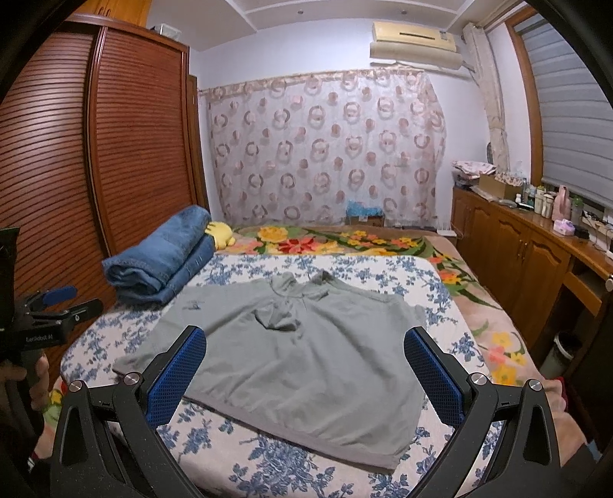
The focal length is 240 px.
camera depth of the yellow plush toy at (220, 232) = 1.286 metres.
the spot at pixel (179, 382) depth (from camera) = 0.080 metres.
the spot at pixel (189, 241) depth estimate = 0.501 metres.
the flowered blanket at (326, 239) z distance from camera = 1.321 metres.
